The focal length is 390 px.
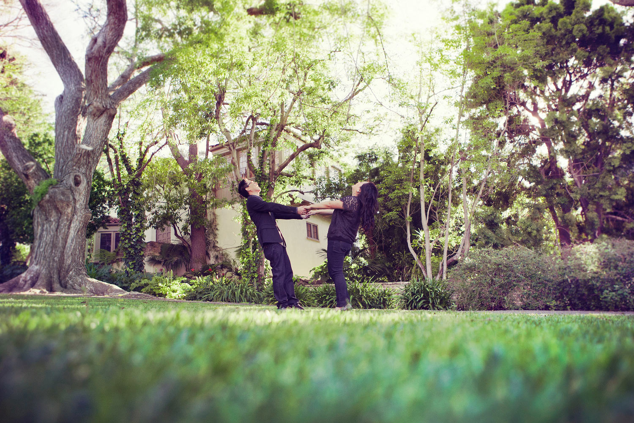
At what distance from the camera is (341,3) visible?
670 cm

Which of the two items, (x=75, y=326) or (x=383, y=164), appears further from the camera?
(x=383, y=164)

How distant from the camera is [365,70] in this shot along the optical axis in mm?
10344

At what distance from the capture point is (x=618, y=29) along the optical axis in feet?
50.5

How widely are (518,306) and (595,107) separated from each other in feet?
37.4

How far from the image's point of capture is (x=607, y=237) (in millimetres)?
14062

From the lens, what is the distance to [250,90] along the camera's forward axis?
1076 cm

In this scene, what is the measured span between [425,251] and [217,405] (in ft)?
47.8

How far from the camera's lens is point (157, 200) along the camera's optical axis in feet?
59.2

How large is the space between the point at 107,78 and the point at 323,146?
7.73 meters

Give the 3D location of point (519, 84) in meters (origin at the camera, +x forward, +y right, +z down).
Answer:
(14.91, 7.74, -4.84)

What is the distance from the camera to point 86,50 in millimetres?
11836

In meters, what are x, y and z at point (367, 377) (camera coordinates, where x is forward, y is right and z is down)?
(0.97, 0.13, 0.41)

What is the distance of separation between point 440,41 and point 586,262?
7474 mm

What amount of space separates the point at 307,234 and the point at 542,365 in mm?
22091

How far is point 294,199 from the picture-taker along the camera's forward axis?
18219 mm

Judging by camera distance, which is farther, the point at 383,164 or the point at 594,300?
the point at 383,164

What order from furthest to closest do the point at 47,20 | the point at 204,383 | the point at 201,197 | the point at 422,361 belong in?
1. the point at 201,197
2. the point at 47,20
3. the point at 422,361
4. the point at 204,383

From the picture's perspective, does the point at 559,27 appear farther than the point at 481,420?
Yes

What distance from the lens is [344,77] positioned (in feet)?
34.2

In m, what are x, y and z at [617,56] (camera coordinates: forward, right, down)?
(15.71, 12.10, -6.22)

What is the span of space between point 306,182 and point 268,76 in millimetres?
6014

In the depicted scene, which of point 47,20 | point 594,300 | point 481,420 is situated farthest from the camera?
point 47,20
